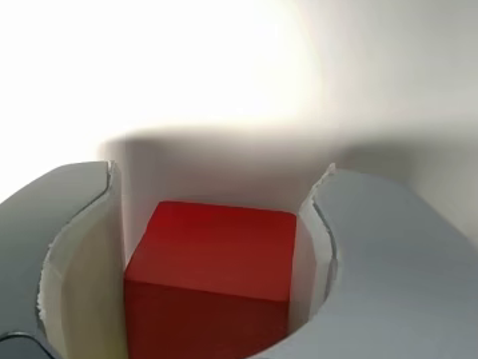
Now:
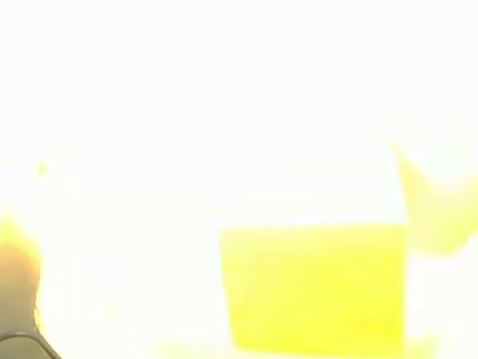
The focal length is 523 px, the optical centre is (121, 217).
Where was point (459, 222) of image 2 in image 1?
out of view
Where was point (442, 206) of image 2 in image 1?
out of view
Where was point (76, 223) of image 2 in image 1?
out of view
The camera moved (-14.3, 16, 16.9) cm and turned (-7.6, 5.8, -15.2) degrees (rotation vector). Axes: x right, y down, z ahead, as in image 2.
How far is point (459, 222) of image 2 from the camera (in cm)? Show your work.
In image 1: out of view, so can't triangulate
Depth ≈ 13.7 cm
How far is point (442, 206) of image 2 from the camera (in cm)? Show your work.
In image 1: out of view, so can't triangulate
Depth ≈ 13.6 cm
